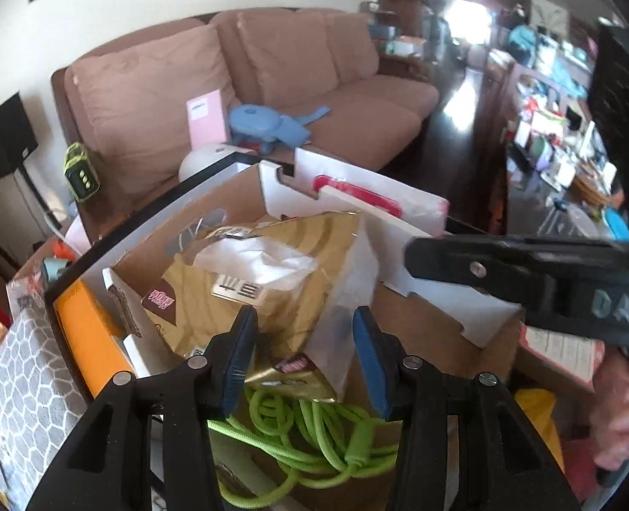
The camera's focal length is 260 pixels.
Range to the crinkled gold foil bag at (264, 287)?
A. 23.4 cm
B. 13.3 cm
B
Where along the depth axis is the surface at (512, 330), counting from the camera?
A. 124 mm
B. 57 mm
A
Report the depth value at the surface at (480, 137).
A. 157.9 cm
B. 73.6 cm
A
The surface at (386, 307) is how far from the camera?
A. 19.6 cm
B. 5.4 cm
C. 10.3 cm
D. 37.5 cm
A
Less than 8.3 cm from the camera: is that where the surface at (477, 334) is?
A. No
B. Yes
A
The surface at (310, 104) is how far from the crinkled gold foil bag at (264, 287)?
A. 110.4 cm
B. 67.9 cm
A
